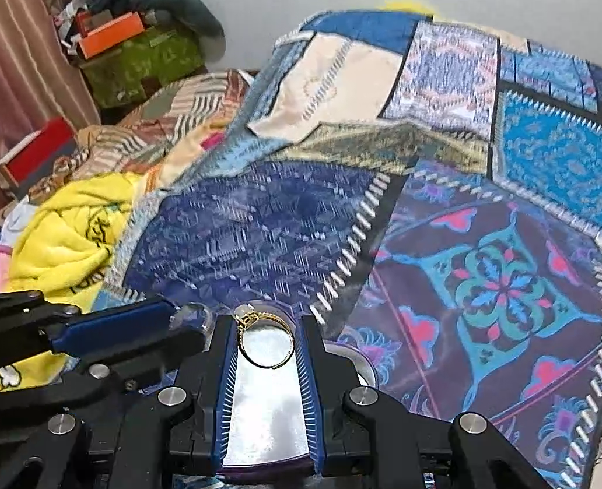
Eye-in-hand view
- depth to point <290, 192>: 29.7 cm
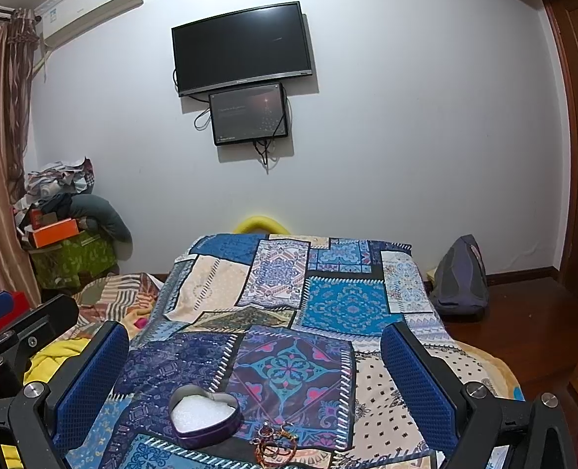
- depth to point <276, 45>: 135.0 cm
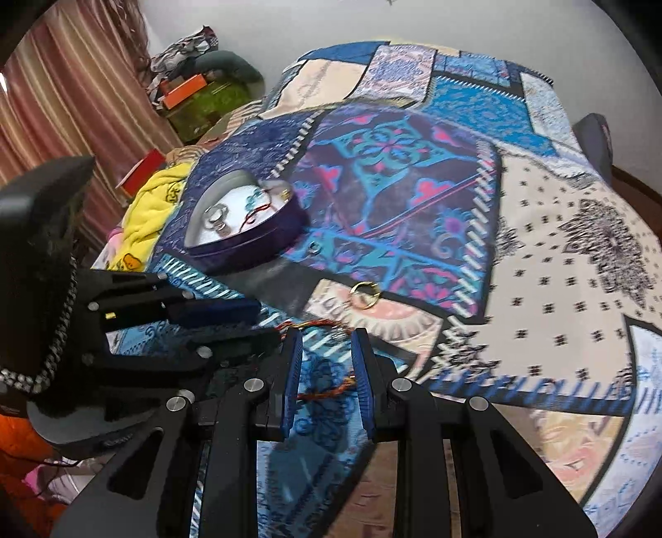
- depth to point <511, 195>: 15.8 cm
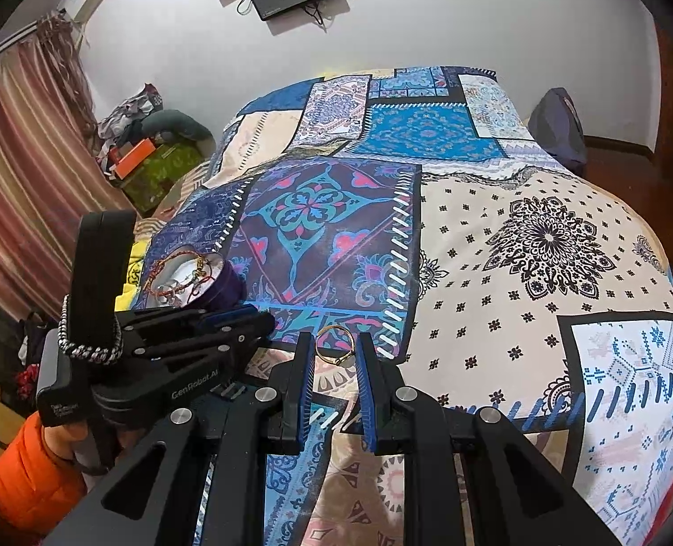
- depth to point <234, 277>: 24.3 cm
